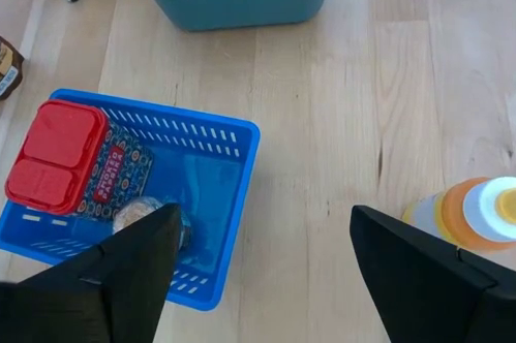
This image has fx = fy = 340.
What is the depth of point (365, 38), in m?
0.275
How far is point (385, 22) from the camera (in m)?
0.277
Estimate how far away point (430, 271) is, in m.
0.068
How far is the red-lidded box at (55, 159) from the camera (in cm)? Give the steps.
Real span ≈ 6.5 cm
Edge pixels: (37, 209), (76, 103)
Span in the image = sqrt((76 - 37)^2 + (209 - 103)^2) = 113 px
Depth = focal length * real span / span in the image = 340 * 6.5 / 113 = 19.6 cm
